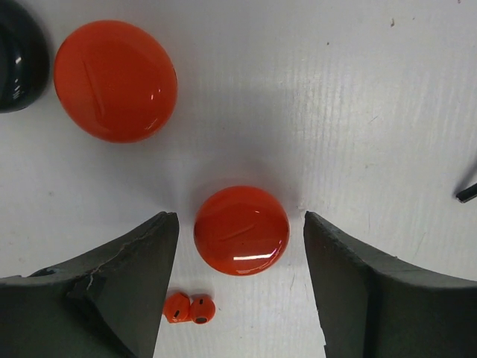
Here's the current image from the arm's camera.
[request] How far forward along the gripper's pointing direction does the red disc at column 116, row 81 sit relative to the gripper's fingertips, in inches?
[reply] 0.9 inches
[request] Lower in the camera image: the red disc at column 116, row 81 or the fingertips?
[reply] the fingertips
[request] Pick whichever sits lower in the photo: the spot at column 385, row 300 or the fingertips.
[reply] the spot at column 385, row 300
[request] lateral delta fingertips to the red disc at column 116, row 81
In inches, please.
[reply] left: 1.9 inches
